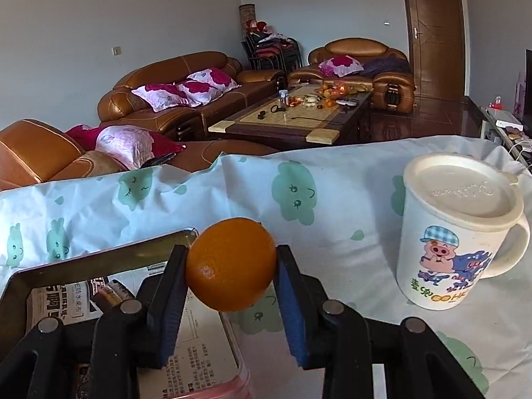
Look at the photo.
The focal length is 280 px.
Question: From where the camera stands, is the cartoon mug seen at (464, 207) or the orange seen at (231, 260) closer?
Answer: The orange.

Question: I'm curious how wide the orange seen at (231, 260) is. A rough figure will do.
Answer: Around 3 centimetres.

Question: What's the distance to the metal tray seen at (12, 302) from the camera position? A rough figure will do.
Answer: Around 19 centimetres.

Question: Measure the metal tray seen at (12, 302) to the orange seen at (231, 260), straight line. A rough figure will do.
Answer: Around 24 centimetres.

